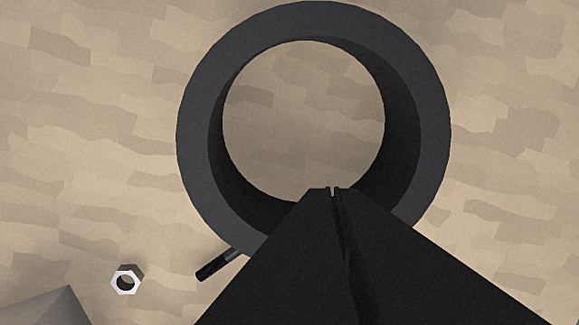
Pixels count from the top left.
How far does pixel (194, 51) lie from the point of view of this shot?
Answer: 183 mm
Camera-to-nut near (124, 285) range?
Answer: 206 mm
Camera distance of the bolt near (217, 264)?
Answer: 201 mm
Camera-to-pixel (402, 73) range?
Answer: 142 mm
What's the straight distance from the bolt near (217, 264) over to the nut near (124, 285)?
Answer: 49 mm
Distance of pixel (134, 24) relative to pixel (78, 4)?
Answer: 24 mm
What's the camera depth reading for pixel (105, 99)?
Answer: 187 mm
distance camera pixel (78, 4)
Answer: 176 mm
